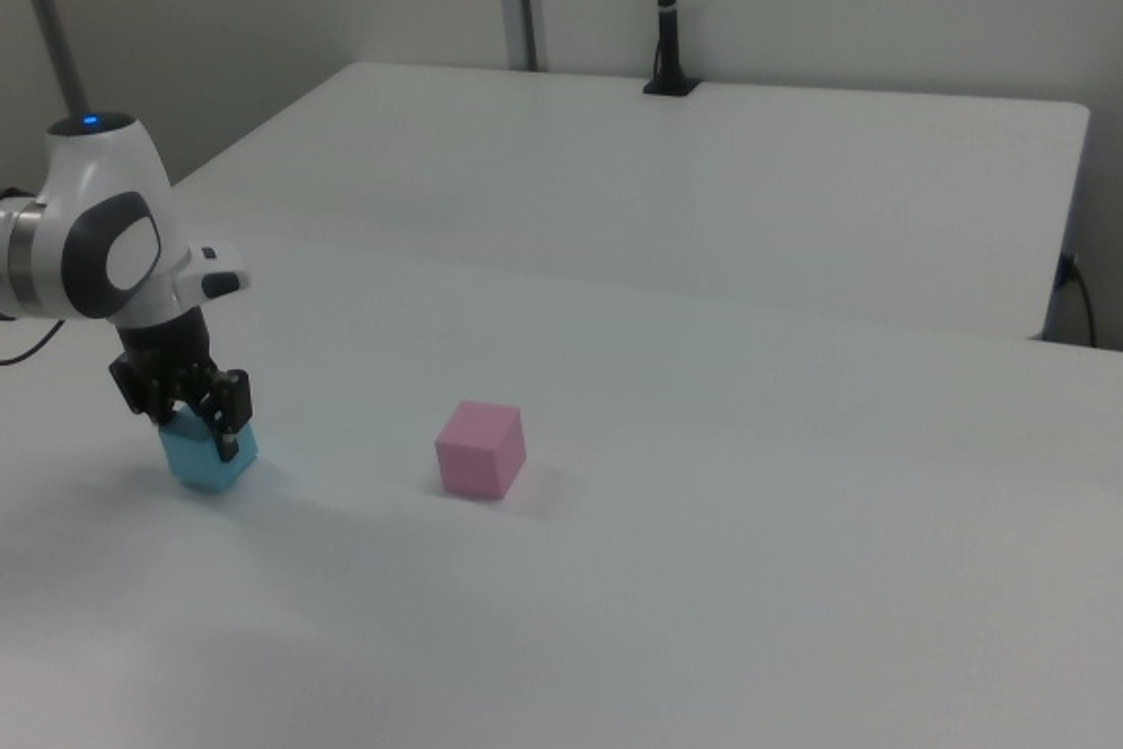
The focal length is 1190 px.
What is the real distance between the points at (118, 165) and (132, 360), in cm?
20.3
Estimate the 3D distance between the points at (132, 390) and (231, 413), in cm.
11.4
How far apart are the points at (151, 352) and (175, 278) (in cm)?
7.8
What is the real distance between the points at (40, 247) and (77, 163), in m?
0.08
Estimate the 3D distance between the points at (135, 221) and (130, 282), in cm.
4.8
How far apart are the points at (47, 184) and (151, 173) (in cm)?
8.7
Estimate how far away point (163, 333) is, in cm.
104.3
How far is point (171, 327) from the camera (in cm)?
104.4
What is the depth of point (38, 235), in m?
0.89
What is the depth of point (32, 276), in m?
0.89
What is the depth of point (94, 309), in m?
0.92
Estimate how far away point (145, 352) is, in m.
1.05
